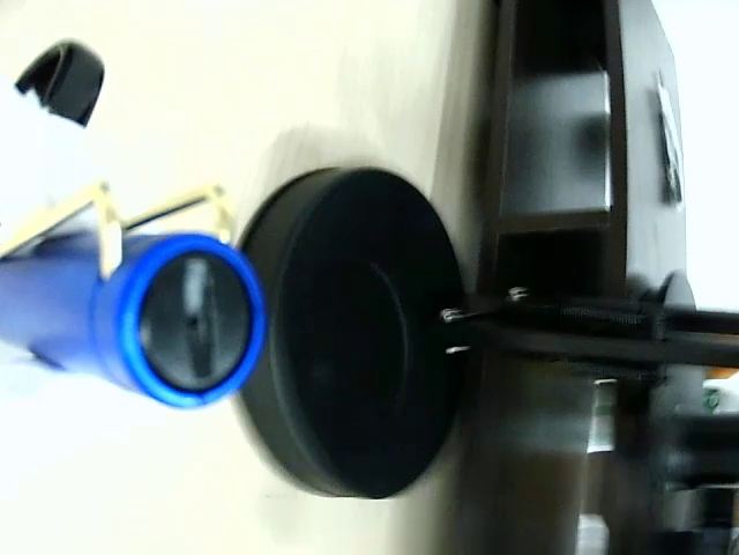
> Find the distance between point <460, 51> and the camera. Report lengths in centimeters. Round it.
42 centimeters
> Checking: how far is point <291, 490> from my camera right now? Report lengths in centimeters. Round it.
29 centimeters
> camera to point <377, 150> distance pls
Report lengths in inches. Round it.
14 inches
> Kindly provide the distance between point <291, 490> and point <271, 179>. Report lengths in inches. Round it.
5 inches
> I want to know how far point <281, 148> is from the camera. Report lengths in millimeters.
287 millimeters
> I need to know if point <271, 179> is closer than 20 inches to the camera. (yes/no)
Yes
